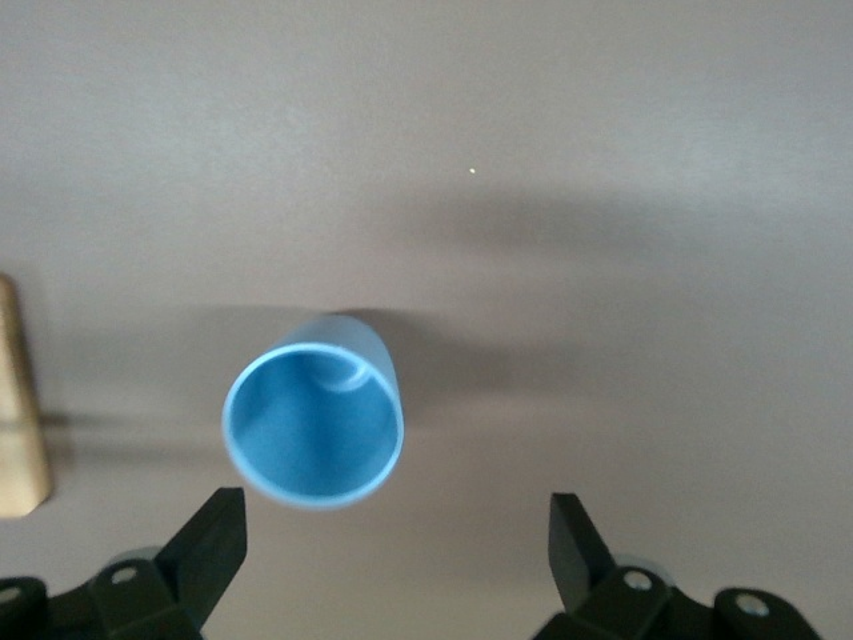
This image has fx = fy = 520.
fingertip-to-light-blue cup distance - 6 inches
